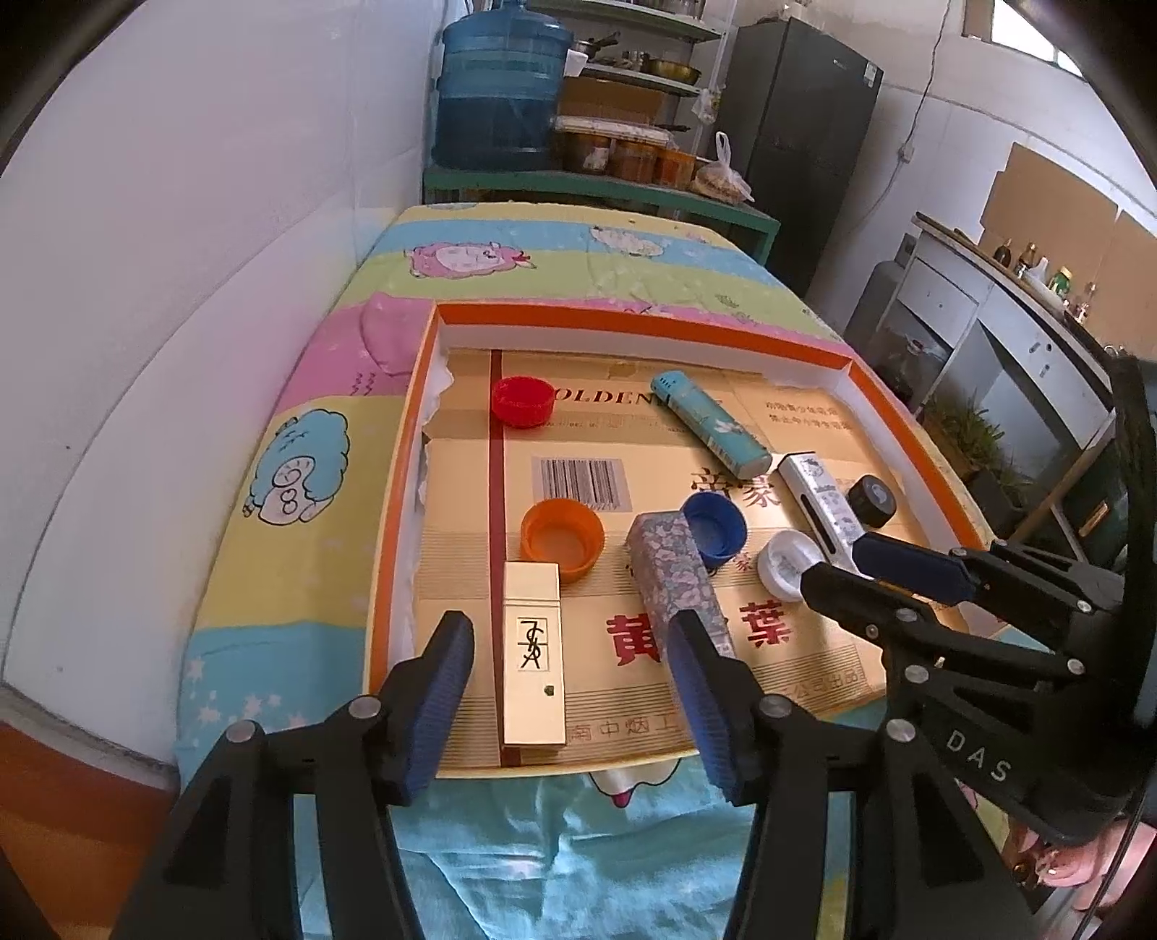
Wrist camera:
A person facing toward the camera: which side of the red cap seen at (520, 399) is the white cap seen at (789, 553) on for them, right or left? Left.
Answer false or true: the white cap seen at (789, 553) is to the left of the red cap seen at (520, 399). False.
Cutting away the image from the bottom up, is the red cap seen at (520, 399) gone before the white cap seen at (789, 553)? No.
